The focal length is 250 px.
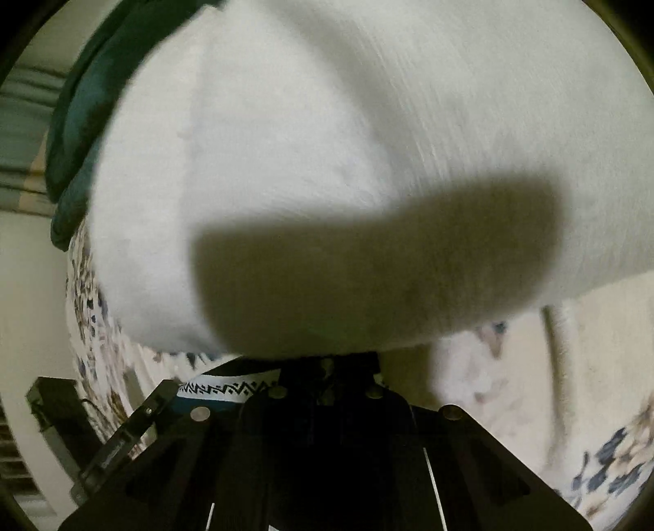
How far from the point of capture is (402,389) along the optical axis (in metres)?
0.116

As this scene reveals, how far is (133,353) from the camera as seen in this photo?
19.3cm

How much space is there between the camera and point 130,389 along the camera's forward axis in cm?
20.0

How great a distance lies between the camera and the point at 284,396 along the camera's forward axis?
0.087 metres

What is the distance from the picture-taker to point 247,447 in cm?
6.3

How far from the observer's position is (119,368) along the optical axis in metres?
0.212

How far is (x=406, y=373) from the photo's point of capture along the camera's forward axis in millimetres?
117

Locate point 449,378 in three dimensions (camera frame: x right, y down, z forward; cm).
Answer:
(6.2, 5.0, 10.8)

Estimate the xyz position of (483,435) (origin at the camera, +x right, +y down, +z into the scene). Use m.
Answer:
(0.057, 0.057, 0.064)

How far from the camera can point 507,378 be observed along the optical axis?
9.5 cm

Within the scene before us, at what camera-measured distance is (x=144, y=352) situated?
0.180 meters

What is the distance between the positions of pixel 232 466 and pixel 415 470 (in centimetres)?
5.5

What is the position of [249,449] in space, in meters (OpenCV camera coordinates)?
(-0.024, 0.054, 0.063)
